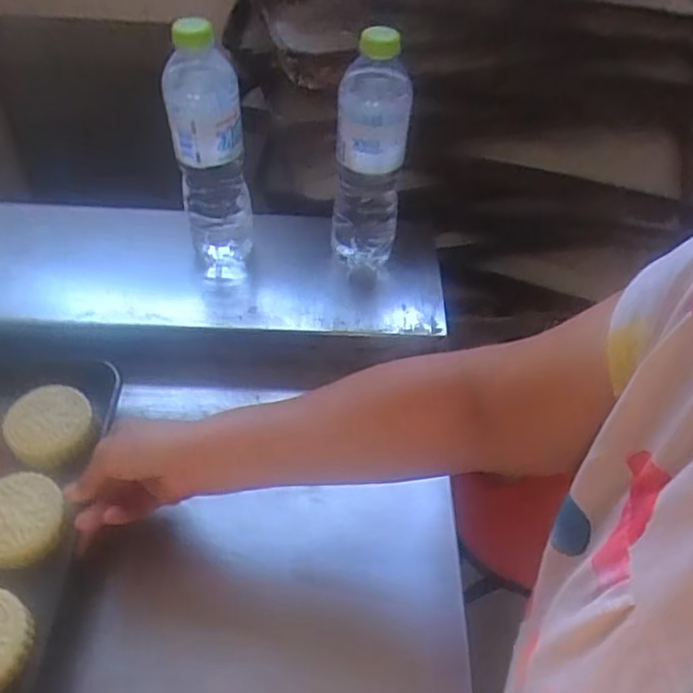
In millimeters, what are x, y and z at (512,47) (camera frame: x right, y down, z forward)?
(181, -326, 714)

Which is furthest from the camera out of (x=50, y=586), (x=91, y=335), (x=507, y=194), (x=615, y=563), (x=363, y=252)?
(x=507, y=194)

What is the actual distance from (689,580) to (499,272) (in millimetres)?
739

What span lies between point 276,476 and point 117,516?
0.122m

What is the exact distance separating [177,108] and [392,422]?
31.4 centimetres

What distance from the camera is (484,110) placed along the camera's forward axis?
0.793 metres

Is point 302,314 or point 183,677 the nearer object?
point 183,677

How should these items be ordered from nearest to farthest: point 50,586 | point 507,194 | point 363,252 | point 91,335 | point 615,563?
point 615,563
point 50,586
point 91,335
point 363,252
point 507,194

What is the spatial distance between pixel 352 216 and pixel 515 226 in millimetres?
355

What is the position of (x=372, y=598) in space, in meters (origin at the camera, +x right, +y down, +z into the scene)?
(0.021, 0.204, 0.532)

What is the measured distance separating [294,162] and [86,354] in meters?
0.396

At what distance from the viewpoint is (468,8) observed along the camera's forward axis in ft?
2.150

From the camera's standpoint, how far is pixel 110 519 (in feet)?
1.555

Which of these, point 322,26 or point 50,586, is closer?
point 50,586

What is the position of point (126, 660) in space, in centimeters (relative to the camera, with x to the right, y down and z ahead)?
(-16.2, 23.0, 48.0)

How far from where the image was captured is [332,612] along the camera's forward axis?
525 mm

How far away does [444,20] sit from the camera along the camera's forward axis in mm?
670

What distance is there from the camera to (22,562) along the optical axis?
0.490 metres

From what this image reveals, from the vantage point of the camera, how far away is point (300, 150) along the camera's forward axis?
813mm

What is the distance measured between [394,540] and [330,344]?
196 mm

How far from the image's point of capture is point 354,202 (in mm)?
617

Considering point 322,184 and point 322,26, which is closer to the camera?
point 322,26

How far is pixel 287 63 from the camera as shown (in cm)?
65.8
